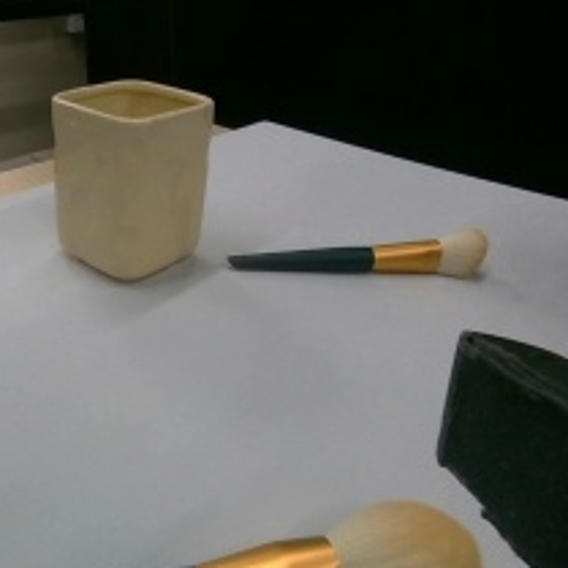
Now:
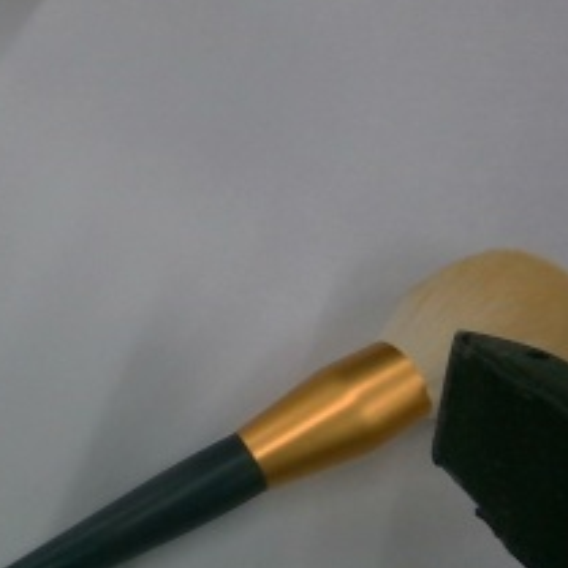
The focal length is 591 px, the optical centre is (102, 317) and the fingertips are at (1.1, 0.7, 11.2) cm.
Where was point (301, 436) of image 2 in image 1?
out of view
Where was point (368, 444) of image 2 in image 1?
out of view
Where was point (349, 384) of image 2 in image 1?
[286, 552]
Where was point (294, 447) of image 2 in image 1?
out of view
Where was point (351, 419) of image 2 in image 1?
out of view
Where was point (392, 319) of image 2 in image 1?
[336, 530]
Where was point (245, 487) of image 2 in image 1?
out of view
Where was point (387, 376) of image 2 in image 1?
[315, 555]
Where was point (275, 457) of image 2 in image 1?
out of view
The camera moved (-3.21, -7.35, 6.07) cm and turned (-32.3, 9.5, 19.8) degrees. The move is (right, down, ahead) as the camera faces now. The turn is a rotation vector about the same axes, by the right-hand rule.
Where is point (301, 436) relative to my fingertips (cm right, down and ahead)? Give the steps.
Same point in image 1: out of view, so can't triangulate
Depth by eye ≈ 14.8 cm
Right of the camera = (x - centre x) * depth / focal length = (301 - 102) * 14.8 / 591 = 5.0 cm
Down from the camera = (y - centre y) * depth / focal length = (436 - 317) * 14.8 / 591 = 3.0 cm
From the fingertips = (right, down, depth) - fingertips = (5.0, 3.0, 14.8) - (1.1, 0.7, 11.2) = (3.9, 2.3, 3.6) cm
Between the fingers? no
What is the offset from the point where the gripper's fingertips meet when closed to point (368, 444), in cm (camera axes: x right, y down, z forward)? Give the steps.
Same point in image 1: out of view, so can't triangulate
Depth by eye ≈ 14.8 cm
Right of the camera = (x - centre x) * depth / focal length = (368 - 102) * 14.8 / 591 = 6.7 cm
Down from the camera = (y - centre y) * depth / focal length = (444 - 317) * 14.8 / 591 = 3.2 cm
From the fingertips = (right, down, depth) - fingertips = (6.7, 3.2, 14.8) - (1.1, 0.7, 11.2) = (5.6, 2.5, 3.6) cm
Between the fingers? no
